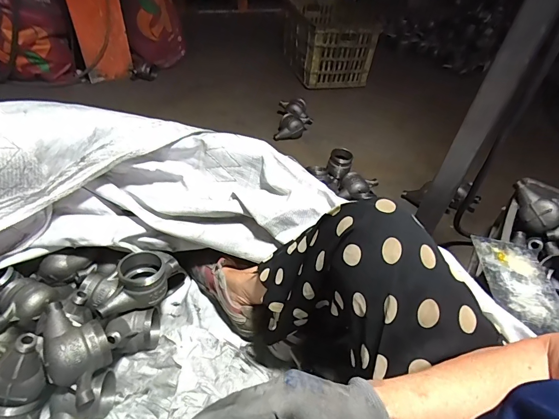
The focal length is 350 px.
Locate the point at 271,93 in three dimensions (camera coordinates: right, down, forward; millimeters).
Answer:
(-32, -492, 1501)

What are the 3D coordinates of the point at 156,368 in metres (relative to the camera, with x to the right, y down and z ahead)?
(-0.225, 0.290, 0.649)

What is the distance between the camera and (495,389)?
0.31 m

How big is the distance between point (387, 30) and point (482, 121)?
157.8cm

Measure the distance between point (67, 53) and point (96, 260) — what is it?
122.9 centimetres

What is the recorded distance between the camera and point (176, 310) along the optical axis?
0.76 meters

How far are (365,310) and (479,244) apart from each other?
45.5 cm

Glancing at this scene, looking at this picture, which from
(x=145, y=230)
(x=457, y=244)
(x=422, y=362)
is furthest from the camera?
(x=457, y=244)

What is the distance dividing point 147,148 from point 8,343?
0.43 meters

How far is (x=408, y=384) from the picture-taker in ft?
1.02

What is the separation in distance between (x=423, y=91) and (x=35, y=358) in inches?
68.02

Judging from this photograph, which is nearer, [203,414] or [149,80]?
[203,414]

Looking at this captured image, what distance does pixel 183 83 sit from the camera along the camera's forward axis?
1.57 meters

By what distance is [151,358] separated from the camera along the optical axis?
0.65m

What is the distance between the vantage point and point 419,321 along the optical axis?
37.6 centimetres

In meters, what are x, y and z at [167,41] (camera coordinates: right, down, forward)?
(-0.490, -0.735, 1.550)

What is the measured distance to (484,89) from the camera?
59.1 cm

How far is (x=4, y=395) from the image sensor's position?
52.4cm

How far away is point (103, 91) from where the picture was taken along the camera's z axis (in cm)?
158.6

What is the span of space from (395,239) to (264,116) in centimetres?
119.3

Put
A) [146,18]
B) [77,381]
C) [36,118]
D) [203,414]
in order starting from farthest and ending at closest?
1. [146,18]
2. [36,118]
3. [77,381]
4. [203,414]

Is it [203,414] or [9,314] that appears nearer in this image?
[203,414]
